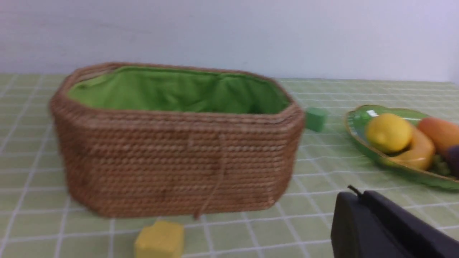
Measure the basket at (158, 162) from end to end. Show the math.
Physical size ≈ 24.1 cm
Edges: (58, 139), (299, 140)
Size in the image = sqrt((299 - 58)^2 + (140 - 139)^2) = 241 px
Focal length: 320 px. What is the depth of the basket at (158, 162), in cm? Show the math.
Distance from the camera = focal length * physical size / size in the image = 320 * 24.1 / 241 = 32.0 cm
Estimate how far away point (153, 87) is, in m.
0.427
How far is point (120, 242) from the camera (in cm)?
30.8
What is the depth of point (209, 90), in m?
0.454
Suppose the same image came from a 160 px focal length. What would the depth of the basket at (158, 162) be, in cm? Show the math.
Distance from the camera = focal length * physical size / size in the image = 160 * 24.1 / 241 = 16.0 cm
